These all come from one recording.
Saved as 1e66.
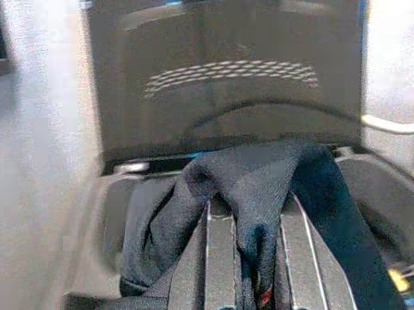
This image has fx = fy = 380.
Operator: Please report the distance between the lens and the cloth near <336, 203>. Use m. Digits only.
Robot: 0.118
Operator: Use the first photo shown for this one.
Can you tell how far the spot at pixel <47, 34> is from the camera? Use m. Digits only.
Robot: 0.626
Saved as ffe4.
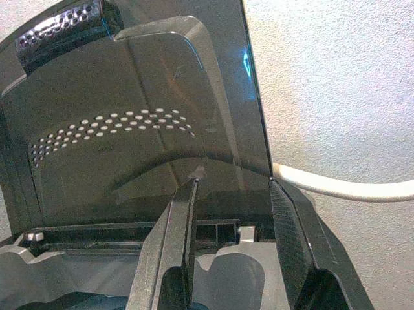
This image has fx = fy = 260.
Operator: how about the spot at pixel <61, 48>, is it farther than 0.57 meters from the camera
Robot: no
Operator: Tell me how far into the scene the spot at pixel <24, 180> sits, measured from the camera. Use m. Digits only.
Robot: 0.406
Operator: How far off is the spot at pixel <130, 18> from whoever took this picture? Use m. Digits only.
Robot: 0.265
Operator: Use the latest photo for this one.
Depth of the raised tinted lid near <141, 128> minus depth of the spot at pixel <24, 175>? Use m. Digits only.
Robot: -0.090
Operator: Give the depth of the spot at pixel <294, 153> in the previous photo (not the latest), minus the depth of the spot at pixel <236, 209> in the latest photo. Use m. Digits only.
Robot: -0.174
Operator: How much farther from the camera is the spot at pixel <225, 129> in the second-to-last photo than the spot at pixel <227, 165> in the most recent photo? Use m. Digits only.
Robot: 0.297
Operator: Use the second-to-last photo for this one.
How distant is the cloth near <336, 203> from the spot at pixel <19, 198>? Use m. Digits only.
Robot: 0.610
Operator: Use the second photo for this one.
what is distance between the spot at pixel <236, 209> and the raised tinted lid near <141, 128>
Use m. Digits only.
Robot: 0.146
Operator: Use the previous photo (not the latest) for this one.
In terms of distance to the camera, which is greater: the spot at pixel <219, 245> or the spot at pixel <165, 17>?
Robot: spot at pixel <165, 17>
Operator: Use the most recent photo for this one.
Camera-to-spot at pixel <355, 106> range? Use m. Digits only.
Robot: 0.414
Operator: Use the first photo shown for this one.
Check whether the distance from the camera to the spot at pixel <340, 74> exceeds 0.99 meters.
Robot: no
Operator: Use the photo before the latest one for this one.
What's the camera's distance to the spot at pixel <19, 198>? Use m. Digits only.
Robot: 0.614
